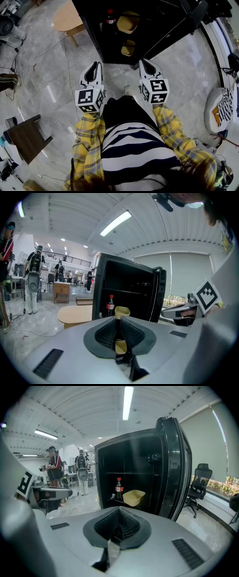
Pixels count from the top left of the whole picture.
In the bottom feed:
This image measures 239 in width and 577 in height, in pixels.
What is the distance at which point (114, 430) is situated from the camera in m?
2.20

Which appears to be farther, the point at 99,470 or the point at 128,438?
the point at 99,470

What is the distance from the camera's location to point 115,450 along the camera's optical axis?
0.29 m

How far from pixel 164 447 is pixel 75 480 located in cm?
400.8

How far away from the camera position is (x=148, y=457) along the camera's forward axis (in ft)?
0.72

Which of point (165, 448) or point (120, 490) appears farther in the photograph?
point (120, 490)

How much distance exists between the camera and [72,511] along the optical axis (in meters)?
1.03

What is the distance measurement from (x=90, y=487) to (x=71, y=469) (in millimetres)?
1893

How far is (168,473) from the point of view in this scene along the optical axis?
13.5 cm

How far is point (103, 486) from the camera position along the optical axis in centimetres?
36.2

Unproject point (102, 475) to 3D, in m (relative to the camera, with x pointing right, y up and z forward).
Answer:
(-0.111, 0.039, 0.343)

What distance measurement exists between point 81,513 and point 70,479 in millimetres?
2843

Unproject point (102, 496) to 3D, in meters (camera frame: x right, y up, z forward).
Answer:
(-0.116, -0.098, 0.363)

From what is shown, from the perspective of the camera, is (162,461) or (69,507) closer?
(162,461)

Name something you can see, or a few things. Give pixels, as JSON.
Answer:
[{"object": "fridge door", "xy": [175, 468]}]

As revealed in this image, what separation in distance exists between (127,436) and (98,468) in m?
0.23

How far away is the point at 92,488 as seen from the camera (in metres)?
2.58

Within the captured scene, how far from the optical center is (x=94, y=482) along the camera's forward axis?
3.09m
